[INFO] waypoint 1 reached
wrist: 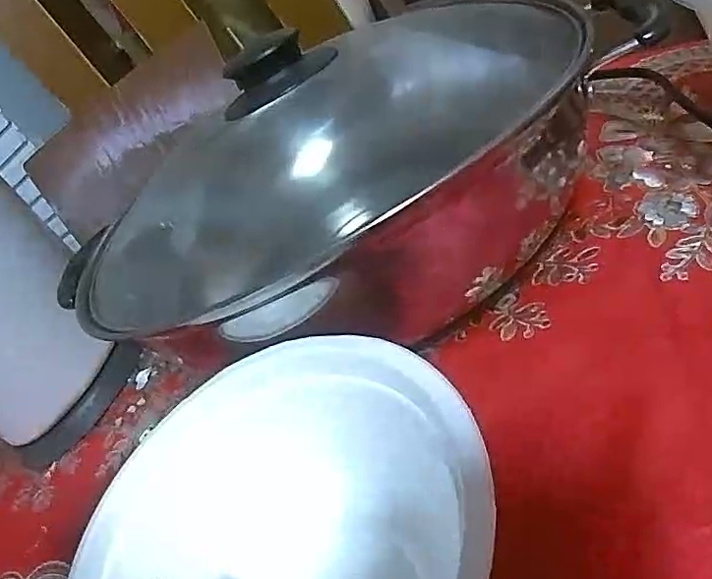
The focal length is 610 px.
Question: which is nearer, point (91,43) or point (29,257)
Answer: point (29,257)

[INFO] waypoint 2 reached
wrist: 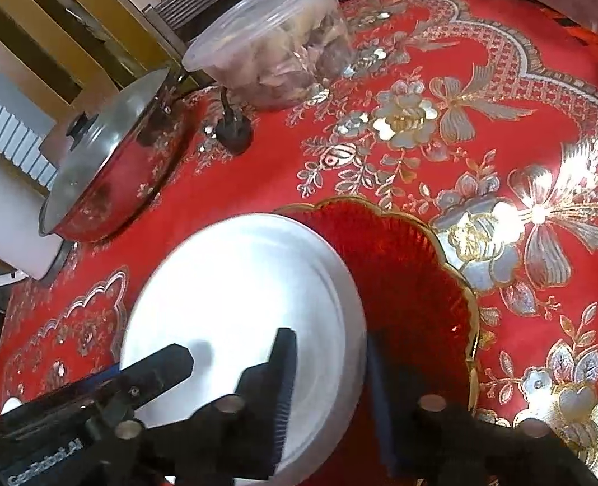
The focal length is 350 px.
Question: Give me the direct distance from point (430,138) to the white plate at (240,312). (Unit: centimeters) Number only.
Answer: 14.8

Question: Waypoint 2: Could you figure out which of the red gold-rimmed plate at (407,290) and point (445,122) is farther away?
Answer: point (445,122)

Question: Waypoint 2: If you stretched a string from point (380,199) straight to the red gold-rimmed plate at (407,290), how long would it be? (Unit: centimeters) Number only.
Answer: 7.0

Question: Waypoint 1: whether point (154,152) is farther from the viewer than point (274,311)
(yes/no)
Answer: Yes.

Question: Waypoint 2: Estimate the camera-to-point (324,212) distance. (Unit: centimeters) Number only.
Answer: 17.4

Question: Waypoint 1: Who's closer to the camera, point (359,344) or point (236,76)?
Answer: point (359,344)

